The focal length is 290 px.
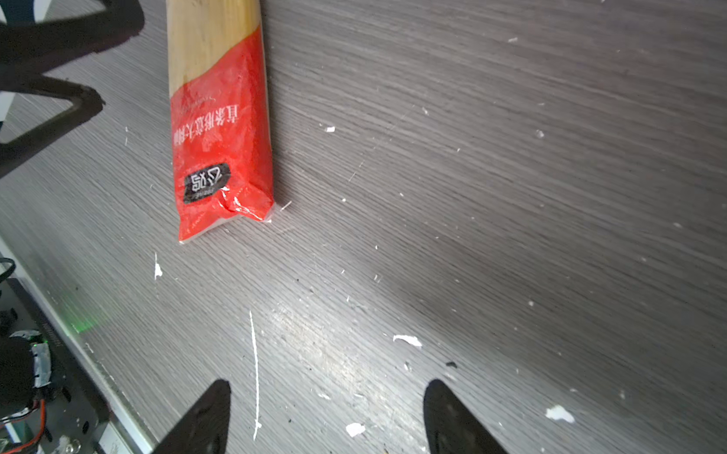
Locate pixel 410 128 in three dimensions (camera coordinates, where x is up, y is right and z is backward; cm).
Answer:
(5.6, 2.7, -18.2)

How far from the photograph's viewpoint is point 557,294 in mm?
156

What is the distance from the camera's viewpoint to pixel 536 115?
0.166m

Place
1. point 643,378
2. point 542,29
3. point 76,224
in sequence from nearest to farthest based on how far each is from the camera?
point 643,378, point 542,29, point 76,224

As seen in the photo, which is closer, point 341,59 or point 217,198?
point 217,198

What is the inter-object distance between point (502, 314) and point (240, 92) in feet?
0.649

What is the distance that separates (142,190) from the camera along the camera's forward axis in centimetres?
23.3

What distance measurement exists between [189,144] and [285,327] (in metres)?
0.133

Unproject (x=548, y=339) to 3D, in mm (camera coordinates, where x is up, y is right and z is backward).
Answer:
(-52, 90, -155)

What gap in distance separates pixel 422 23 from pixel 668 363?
0.671 feet

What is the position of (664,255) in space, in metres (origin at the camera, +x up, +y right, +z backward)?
(-0.012, 0.135, -0.148)

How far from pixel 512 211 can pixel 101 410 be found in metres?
0.336

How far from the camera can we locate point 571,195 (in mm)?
159

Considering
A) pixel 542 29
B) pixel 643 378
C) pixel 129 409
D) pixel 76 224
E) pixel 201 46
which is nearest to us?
pixel 643 378

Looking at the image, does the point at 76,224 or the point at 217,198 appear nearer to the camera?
the point at 217,198

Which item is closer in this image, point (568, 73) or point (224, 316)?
point (568, 73)

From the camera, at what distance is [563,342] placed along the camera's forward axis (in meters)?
0.154

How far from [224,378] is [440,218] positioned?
179mm

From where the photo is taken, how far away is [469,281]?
0.166 m

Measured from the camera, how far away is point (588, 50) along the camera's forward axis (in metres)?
0.164

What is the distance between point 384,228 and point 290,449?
5.68 inches

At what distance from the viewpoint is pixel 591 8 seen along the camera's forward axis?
0.165 metres

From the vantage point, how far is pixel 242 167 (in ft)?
0.571
